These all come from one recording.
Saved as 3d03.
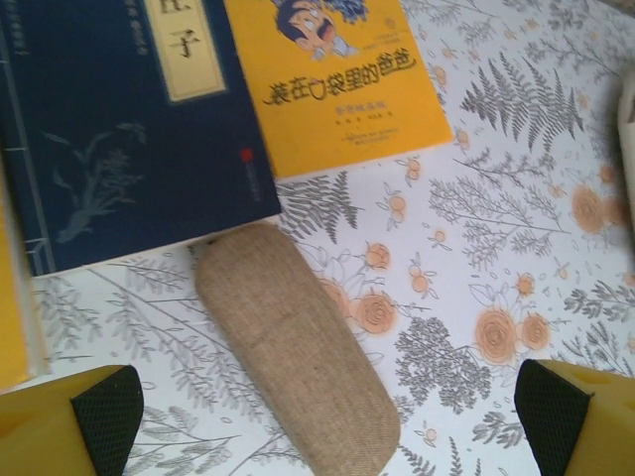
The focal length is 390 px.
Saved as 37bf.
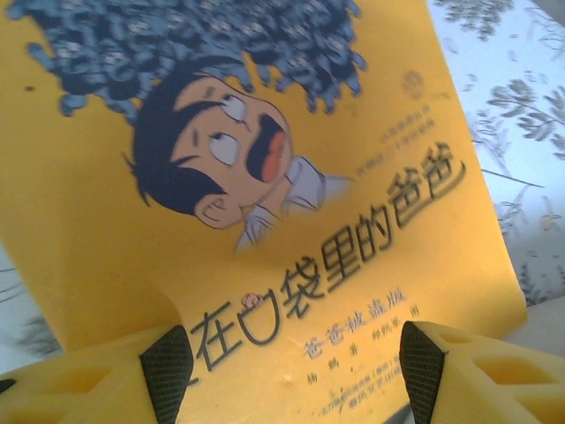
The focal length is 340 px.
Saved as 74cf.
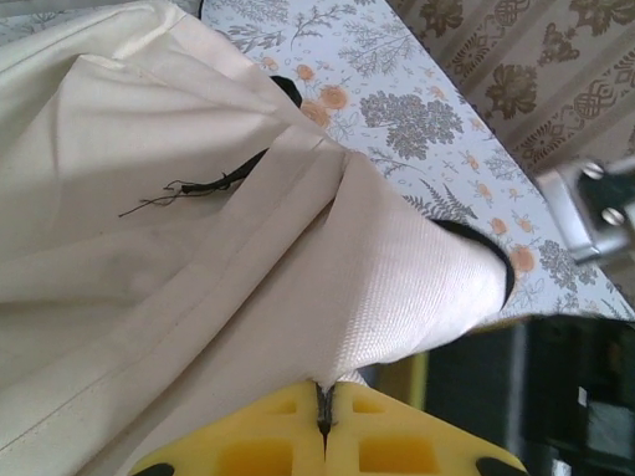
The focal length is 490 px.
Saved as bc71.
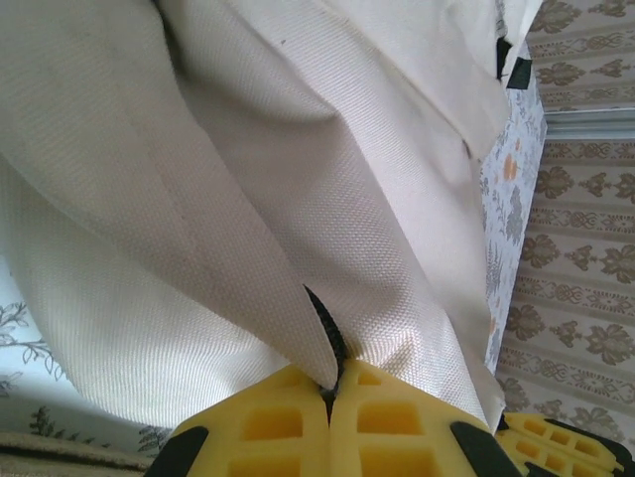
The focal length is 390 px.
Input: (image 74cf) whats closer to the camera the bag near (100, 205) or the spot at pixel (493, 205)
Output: bag near (100, 205)
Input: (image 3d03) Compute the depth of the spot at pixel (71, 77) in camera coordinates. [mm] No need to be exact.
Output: 208
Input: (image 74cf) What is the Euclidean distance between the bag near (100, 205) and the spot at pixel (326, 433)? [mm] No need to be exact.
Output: 299
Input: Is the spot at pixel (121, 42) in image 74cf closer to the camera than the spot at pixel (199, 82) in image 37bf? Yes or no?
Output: No
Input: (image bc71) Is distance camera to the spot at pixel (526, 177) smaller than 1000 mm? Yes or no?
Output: Yes
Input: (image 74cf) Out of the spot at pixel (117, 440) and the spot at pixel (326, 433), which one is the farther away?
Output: spot at pixel (117, 440)
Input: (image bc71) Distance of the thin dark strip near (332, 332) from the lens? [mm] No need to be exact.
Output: 84
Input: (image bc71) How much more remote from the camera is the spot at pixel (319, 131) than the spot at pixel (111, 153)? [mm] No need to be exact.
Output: 28
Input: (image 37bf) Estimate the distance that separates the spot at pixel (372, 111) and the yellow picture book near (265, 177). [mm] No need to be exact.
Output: 43
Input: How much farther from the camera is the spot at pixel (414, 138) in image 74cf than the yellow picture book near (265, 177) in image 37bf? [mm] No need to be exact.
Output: 406
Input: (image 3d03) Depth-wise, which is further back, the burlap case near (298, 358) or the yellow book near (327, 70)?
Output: yellow book
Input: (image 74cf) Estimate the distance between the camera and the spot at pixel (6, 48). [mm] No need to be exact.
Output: 309
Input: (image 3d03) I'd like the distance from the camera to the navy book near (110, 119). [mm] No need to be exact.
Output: 208
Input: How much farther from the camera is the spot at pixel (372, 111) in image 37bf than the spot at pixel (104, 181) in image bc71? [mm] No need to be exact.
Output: 32
